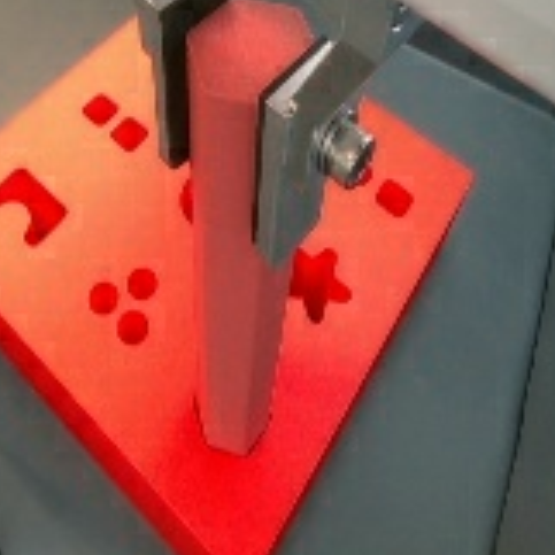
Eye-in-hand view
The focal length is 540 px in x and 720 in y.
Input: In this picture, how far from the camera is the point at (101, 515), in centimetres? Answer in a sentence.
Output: The camera sees the point at (101, 515) at a depth of 26.1 centimetres.
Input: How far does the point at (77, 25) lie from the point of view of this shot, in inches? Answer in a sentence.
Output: The camera is separated from the point at (77, 25) by 16.8 inches.
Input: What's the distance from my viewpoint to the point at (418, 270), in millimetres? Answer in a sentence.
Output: In camera coordinates, the point at (418, 270) has a depth of 297 millimetres.
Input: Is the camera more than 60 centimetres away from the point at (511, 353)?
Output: no
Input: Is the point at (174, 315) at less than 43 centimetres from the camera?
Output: yes
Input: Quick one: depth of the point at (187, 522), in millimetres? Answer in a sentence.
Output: Seen from the camera, the point at (187, 522) lies at a depth of 219 millimetres.
